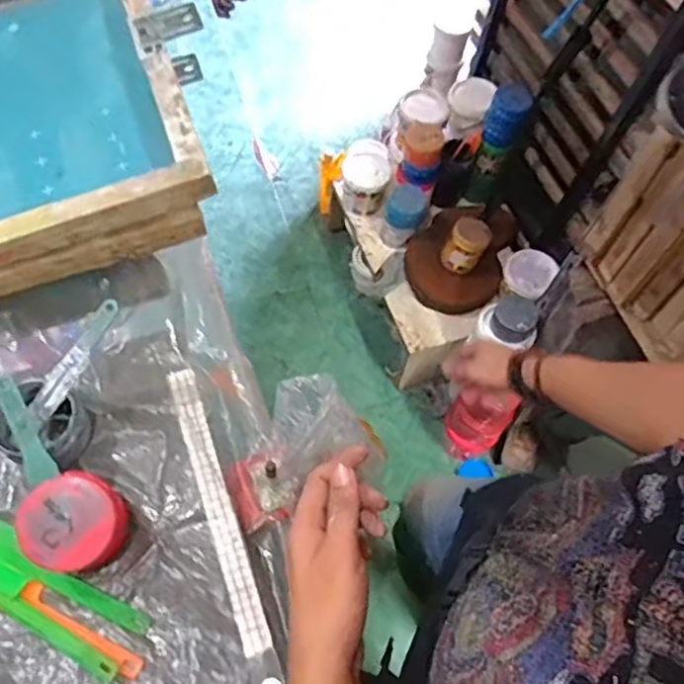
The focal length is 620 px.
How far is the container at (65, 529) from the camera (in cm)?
62.6
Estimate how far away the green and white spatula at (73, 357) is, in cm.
65.5
